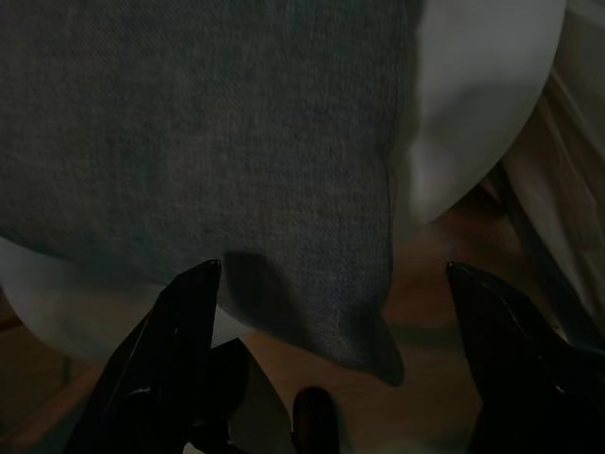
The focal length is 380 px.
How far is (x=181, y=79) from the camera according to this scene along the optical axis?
10.3cm

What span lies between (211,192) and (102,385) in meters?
0.053

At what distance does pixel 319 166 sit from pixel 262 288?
0.132ft

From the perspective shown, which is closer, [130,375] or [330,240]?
[130,375]

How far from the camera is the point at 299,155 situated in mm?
99

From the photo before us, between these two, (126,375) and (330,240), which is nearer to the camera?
(126,375)

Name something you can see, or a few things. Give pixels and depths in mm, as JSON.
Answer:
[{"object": "pillow", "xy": [207, 142], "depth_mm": 103}]

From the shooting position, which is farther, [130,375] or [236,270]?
[236,270]

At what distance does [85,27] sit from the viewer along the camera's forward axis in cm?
10.9

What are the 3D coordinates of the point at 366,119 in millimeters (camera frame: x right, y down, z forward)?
(16, -27, 101)

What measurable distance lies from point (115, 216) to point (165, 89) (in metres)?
0.041

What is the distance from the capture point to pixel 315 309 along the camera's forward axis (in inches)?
4.26

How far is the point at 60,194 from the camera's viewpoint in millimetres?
118

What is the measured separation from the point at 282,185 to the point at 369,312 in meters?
0.041

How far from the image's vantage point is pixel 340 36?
0.317ft

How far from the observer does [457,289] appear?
0.109 meters

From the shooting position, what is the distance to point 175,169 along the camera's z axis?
106mm

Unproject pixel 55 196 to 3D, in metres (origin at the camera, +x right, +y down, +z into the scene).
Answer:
(-0.077, -0.008, 0.119)
